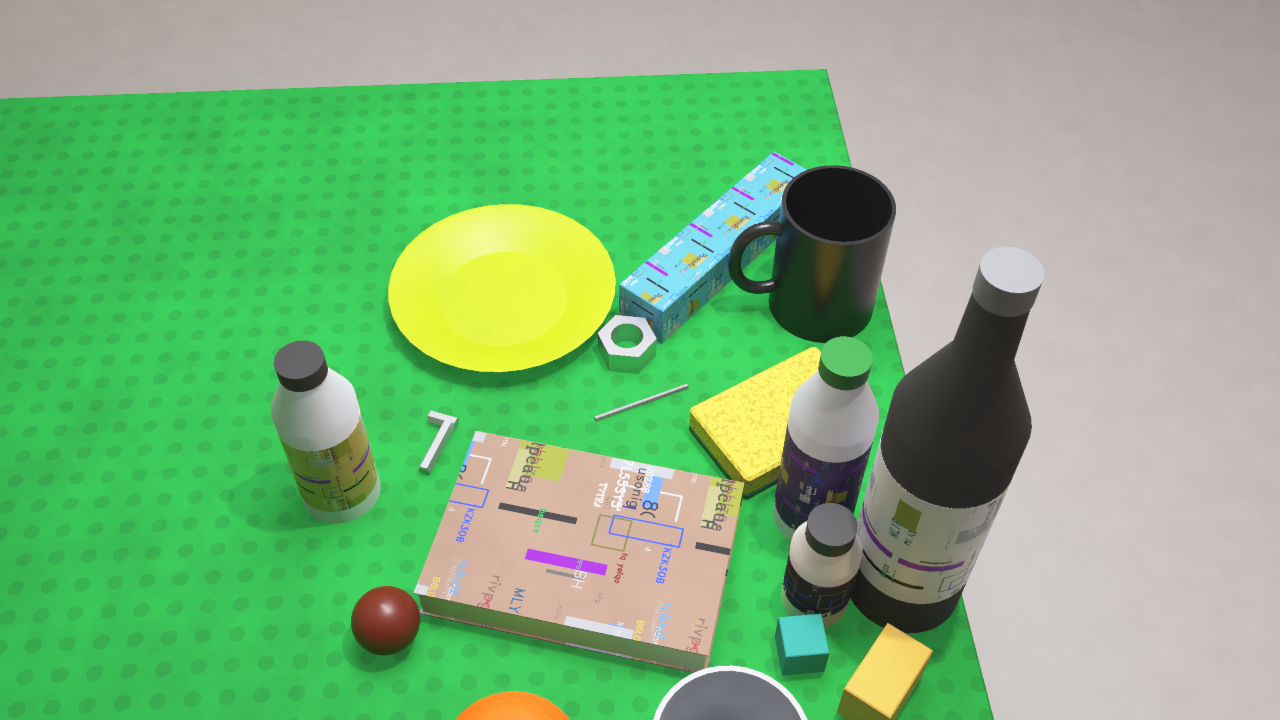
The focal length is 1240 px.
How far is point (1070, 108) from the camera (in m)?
2.29
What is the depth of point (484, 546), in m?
0.80
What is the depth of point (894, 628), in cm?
75.7
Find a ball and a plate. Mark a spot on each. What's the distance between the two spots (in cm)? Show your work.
Ball: at (385, 620), depth ≈ 75.3 cm
Plate: at (501, 288), depth ≈ 97.4 cm
Gap in the image plane ≈ 22.0 cm
Depth gap = 97.4 - 75.3 = 22.1 cm
Distance = √(gap in the image plane² + depth gap²) = √(22.0² + 22.1²) = 31.2 cm
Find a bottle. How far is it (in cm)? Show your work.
Position in the image: (822, 564)
Edge pixels: (789, 553), (857, 572)
Apparent span = √((857 - 789)² + (572 - 553)²) = 71 px
Real span ≈ 4.2 cm
Distance from the camera = focal length × real span / apparent span = 1240 × 4.2 / 71 = 73.4 cm
